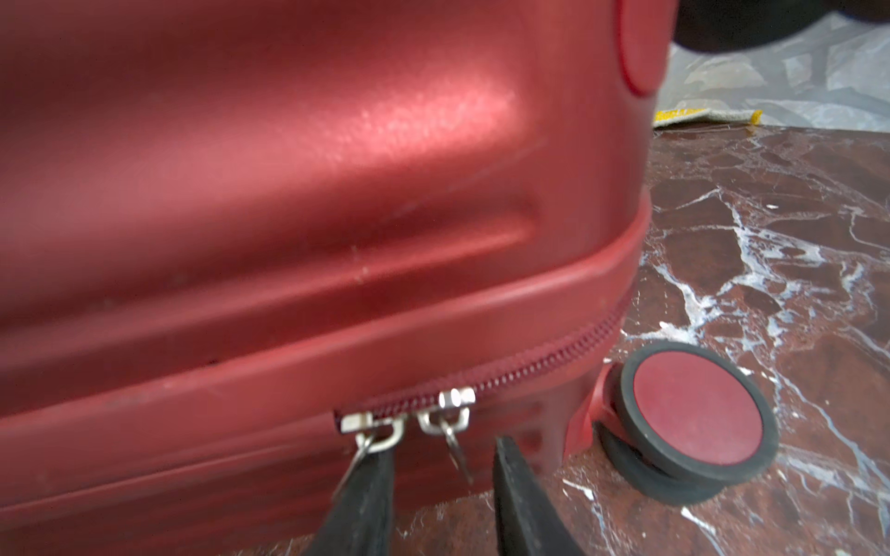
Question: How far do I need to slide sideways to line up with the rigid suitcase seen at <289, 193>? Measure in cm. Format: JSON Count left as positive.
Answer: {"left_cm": 2.7}

